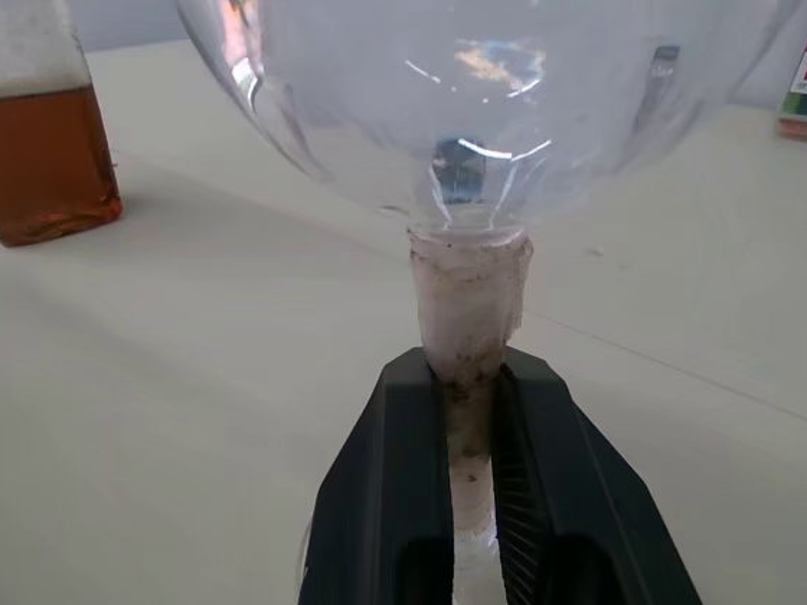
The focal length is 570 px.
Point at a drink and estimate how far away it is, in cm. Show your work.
Location: (38, 192)
Edges: (17, 98), (49, 237)
Size in pixels = √((49 - 17)² + (237 - 98)²) = 143 px
Actual size ≈ 5.8 cm
Distance from the camera = focal length · actual size / size in pixels = 570 · 5.8 / 143 = 23.1 cm
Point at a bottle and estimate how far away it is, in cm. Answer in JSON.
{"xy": [25, 124], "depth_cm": 22.7}
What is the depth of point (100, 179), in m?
0.254
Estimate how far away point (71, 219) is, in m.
0.253
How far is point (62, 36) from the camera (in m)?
0.222
